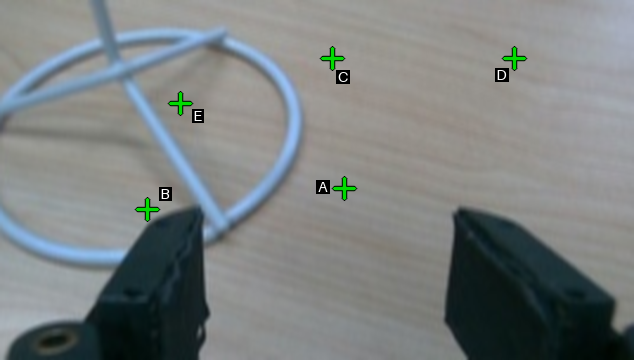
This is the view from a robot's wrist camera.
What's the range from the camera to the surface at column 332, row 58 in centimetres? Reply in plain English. Around 25.4 cm.
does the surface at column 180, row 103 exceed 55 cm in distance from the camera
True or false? False
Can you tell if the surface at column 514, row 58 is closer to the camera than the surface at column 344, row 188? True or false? False
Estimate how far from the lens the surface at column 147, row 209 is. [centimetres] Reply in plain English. 19.1 cm, roughly.
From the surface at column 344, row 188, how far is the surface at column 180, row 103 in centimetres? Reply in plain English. That's roughly 8.6 cm.
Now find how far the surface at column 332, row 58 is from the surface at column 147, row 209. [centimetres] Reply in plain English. It comes to 11.8 cm.
